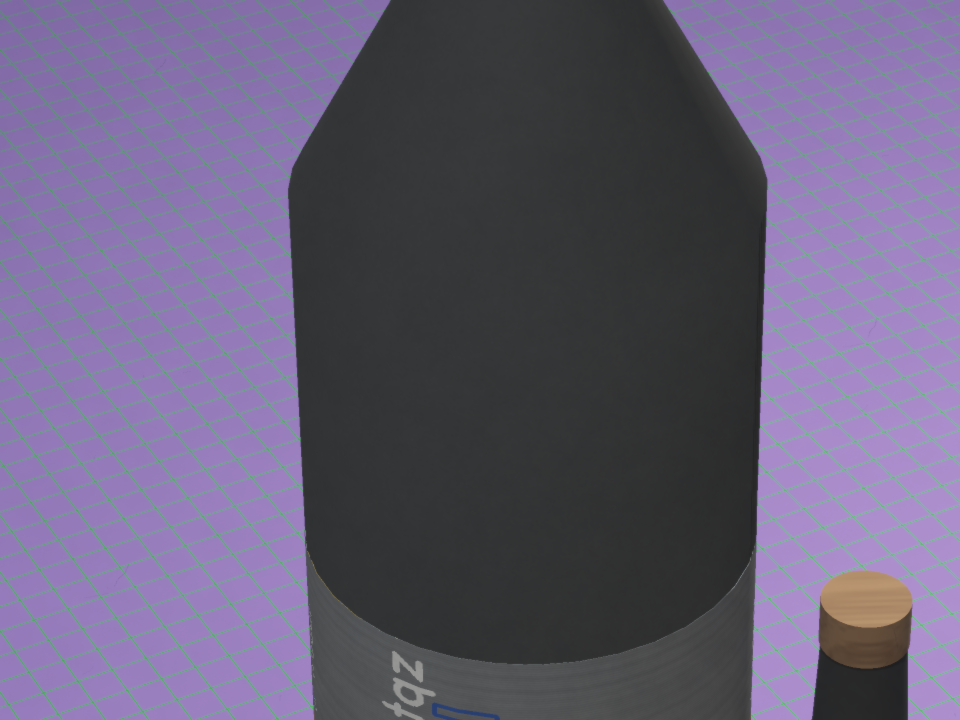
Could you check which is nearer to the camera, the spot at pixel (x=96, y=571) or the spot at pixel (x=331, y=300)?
spot at pixel (x=331, y=300)

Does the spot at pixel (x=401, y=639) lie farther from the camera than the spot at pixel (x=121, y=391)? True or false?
False.

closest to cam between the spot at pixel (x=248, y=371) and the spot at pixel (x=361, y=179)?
spot at pixel (x=361, y=179)

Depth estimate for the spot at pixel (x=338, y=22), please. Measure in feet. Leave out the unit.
6.7

